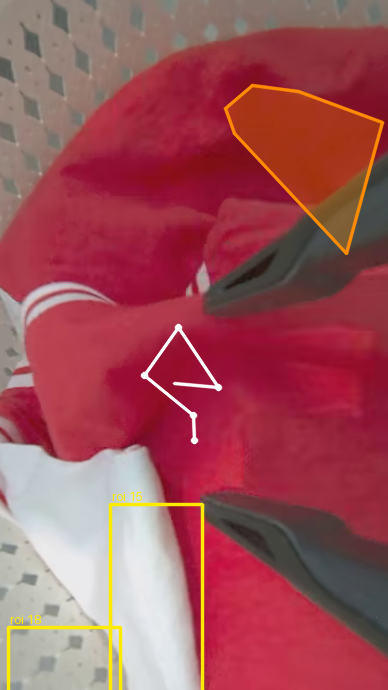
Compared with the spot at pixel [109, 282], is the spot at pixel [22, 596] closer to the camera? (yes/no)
Yes.
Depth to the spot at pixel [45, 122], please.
Approximately 17.6 centimeters.
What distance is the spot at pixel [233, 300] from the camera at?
Approximately 9.7 centimeters.
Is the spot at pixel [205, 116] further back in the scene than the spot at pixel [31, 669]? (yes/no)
Yes.
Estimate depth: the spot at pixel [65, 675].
Approximately 10.1 centimeters.
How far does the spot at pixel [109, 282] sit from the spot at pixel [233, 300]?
Approximately 6.7 centimeters.
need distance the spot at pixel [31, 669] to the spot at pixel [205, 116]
Approximately 17.3 centimeters.
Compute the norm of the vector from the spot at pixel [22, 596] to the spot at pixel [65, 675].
Approximately 2.5 centimeters.
